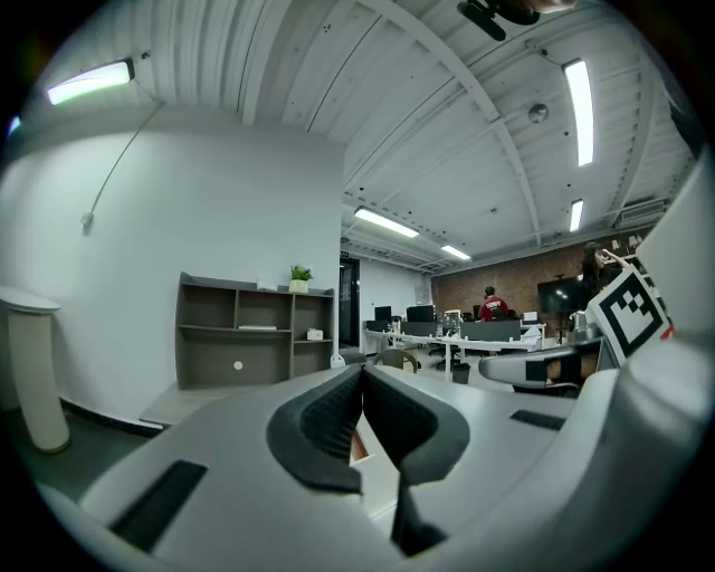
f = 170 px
1. Point (x=385, y=286) is how far from point (x=216, y=232)?
A. 4.262 m
B. 18.136 m
C. 8.791 m
A.
2. How far back from the lens is point (x=303, y=350)?
A. 4.079 m
B. 8.241 m
C. 0.999 m
D. 2.019 m
C.
3. Compute the depth of point (x=387, y=322) in camera coordinates.
A. 3.422 m
B. 5.715 m
A.
4. Work out how far point (x=385, y=286) is from the camera's viewpoint.
A. 4.711 m
B. 2.313 m
A.
5. What is the depth value of point (x=215, y=355)?
A. 0.190 m
B. 0.724 m
C. 0.371 m
D. 1.413 m
B.
6. As seen in the photo, which lies farther from the camera: point (x=216, y=232) or point (x=365, y=248)?
A. point (x=365, y=248)
B. point (x=216, y=232)
A.
7. camera to point (x=295, y=335) distance pls
A. 0.556 m
B. 0.990 m
B.
